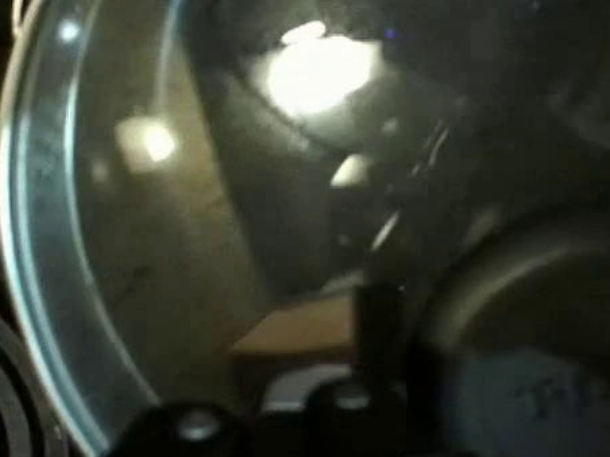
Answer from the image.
larger camera distance pixel <313, 402> or pixel <2, 16>: pixel <2, 16>
pixel <582, 438> depth estimate (centimetres): 14.6
distance camera to pixel <549, 252> (centimetres): 14.1
estimated depth of pixel <455, 366> (centimetres): 14.3
pixel <467, 344> depth estimate (centimetres): 14.3
